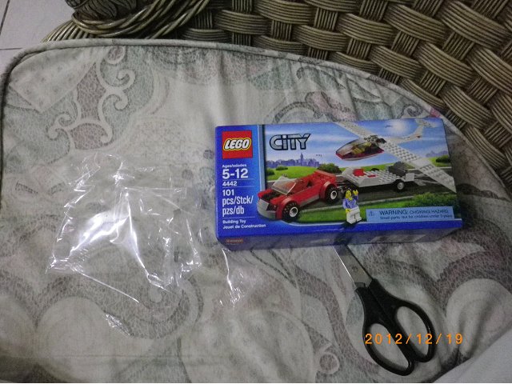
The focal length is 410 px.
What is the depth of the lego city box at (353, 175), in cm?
50.4
